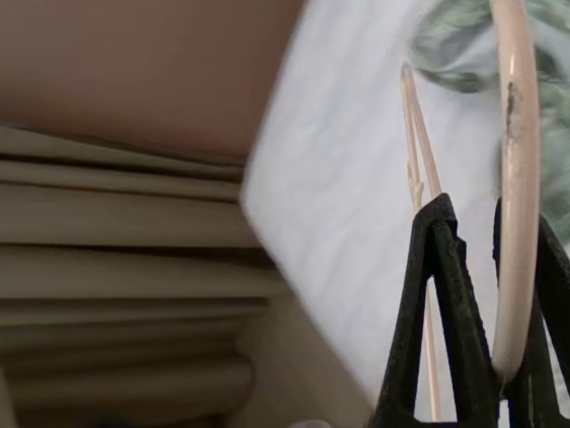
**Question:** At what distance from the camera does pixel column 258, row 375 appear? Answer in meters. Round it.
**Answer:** It's roughly 2.14 meters from the lens.

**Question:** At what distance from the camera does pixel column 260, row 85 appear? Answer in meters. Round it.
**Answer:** It's roughly 1.82 meters from the lens.

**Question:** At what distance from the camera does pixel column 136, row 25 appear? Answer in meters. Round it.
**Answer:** It's roughly 1.63 meters from the lens.

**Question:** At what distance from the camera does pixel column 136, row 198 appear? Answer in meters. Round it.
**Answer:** It's roughly 1.79 meters from the lens.

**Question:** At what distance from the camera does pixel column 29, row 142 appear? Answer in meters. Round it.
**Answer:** It's roughly 1.64 meters from the lens.

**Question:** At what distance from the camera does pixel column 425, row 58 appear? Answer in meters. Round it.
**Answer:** It's roughly 0.60 meters from the lens.

